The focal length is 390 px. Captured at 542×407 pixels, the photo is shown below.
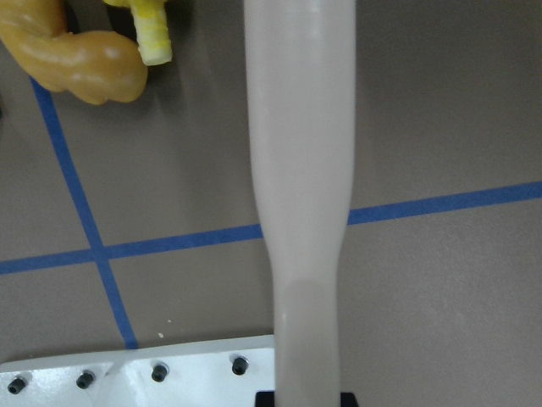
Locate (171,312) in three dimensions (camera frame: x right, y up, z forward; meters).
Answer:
(-0.073, -0.080, 0.283)

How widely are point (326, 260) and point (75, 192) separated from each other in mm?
205

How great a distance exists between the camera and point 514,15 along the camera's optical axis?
20.2cm

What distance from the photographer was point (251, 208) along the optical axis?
25.2cm

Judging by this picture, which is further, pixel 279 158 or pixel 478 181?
pixel 478 181

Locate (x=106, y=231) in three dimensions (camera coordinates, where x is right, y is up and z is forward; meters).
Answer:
(-0.114, -0.020, 0.268)

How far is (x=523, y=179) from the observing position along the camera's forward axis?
0.745 ft

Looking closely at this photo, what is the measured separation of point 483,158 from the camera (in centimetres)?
22.6

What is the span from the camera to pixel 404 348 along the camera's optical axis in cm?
27.1

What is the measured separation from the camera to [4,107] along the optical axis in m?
0.248

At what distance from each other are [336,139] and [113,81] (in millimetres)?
144

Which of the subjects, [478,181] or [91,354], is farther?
[91,354]

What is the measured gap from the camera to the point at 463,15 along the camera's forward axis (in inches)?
8.03

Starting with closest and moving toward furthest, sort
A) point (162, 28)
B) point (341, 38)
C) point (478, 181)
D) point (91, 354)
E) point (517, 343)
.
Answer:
point (341, 38) → point (162, 28) → point (478, 181) → point (517, 343) → point (91, 354)

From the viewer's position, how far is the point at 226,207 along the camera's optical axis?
253 mm

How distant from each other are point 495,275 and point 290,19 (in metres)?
0.216

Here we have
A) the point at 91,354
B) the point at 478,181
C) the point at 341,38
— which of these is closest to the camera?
the point at 341,38

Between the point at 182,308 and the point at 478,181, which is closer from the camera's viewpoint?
the point at 478,181

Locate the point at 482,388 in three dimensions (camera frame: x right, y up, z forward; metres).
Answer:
(0.148, -0.131, 0.274)

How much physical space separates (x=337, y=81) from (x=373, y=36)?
0.383 ft

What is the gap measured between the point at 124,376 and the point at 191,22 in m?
0.247

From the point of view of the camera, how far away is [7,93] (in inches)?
9.64

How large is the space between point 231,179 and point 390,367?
0.570 feet
